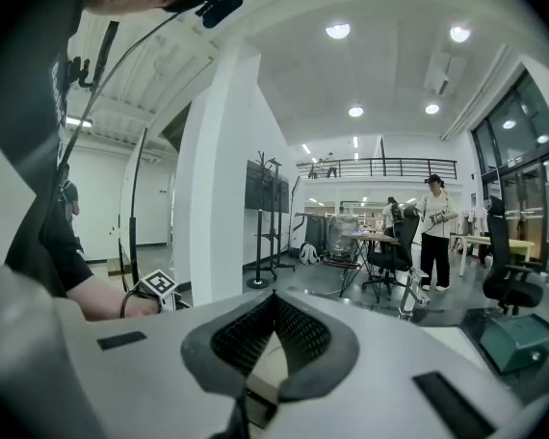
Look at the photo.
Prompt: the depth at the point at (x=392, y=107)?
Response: 3.74 m

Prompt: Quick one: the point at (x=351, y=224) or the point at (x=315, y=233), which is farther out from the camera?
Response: the point at (x=315, y=233)

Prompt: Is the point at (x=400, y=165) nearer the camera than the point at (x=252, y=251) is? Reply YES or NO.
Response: NO

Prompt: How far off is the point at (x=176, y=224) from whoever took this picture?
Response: 1.36 m

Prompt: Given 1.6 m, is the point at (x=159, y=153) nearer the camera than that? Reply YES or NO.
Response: NO

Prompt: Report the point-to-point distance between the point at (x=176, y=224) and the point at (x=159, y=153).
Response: 2.66 m

